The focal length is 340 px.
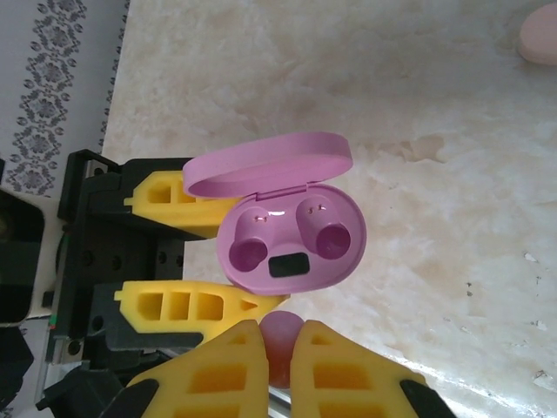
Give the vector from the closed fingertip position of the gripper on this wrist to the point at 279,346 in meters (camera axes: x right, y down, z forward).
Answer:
(0.000, -0.003, -0.010)

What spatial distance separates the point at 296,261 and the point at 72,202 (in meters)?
0.110

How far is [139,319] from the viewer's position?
131 mm

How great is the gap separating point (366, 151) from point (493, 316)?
0.188 meters

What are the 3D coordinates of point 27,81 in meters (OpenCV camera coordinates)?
(-0.399, -0.209, 0.538)

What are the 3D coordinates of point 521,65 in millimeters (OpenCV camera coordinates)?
(209, -127, 292)

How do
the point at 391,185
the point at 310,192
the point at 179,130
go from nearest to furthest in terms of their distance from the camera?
1. the point at 310,192
2. the point at 391,185
3. the point at 179,130

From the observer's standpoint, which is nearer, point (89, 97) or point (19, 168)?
point (19, 168)

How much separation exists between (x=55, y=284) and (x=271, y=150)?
4.73 inches

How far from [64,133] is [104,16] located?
226mm

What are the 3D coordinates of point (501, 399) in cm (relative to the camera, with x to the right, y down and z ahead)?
(18.5, 15.4, 28.0)

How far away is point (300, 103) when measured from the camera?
0.399 m

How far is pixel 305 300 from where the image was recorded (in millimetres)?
376

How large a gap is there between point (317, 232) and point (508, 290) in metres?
0.241

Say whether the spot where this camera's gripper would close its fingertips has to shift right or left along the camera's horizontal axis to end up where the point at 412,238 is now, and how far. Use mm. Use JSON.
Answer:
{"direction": "right", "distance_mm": 126}

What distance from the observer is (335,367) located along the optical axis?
0.071m

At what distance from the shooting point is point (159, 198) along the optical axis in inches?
5.89

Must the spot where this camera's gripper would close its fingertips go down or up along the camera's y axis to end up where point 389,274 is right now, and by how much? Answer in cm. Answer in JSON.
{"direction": "down", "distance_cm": 2.5}

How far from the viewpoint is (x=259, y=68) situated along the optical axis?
432 mm

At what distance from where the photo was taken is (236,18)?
459mm

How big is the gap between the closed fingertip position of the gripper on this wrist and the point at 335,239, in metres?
0.048

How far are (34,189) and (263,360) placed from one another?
0.652 metres

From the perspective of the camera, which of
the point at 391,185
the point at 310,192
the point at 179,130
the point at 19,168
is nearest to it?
the point at 310,192

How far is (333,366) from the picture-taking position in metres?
0.070

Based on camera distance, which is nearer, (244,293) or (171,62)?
(244,293)

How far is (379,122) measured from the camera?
350mm

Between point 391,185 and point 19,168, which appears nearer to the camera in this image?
point 391,185
